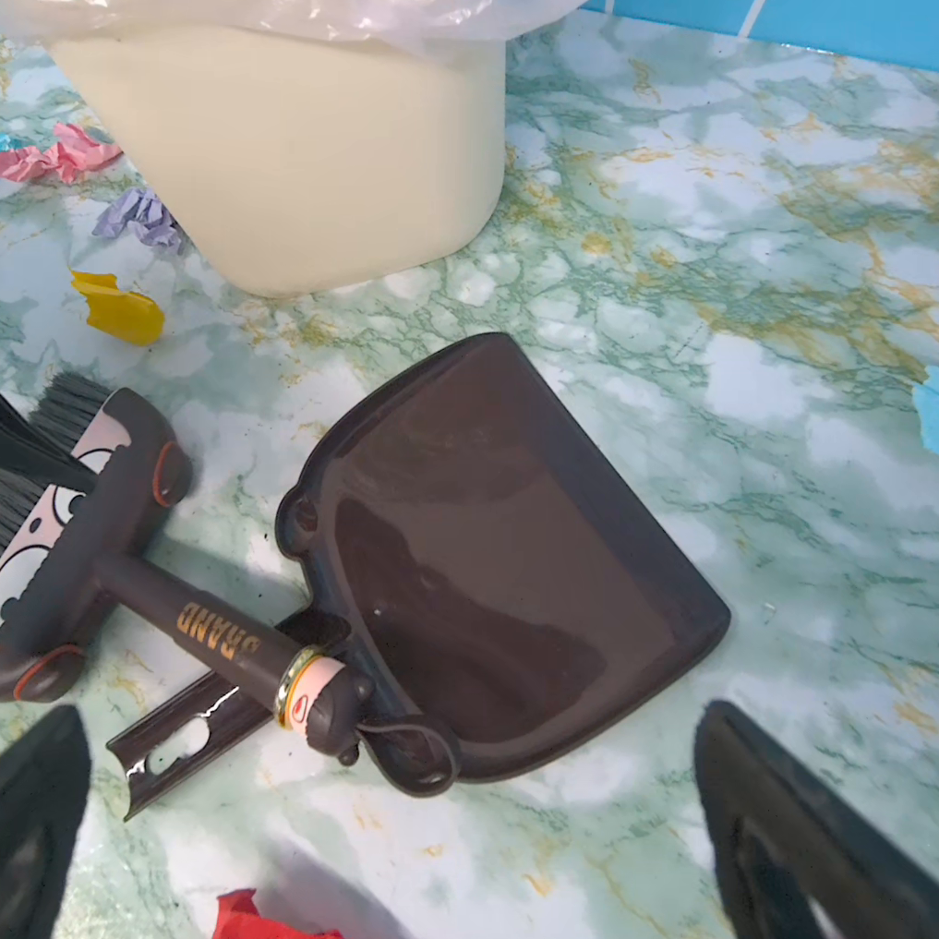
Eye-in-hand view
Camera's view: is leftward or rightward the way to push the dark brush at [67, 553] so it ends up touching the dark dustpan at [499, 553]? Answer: rightward
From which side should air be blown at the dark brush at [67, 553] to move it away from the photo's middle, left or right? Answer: right
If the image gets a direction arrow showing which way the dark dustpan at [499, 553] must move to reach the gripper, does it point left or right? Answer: left
